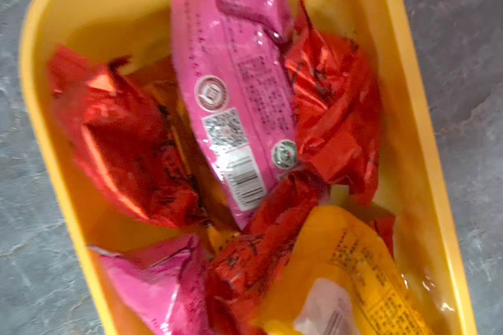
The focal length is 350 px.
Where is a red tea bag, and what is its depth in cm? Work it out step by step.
Position in the image: (336, 88)
Opposite edges: (293, 108), (379, 95)
Apparent span = √((379 - 293)² + (108 - 95)²) = 87 px
Actual span ≈ 4.2 cm
Distance = focal length · actual span / apparent span = 350 · 4.2 / 87 = 16.9 cm
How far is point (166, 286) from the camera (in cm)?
14.3
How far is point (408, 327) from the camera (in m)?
0.15
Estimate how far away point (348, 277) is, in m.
0.13
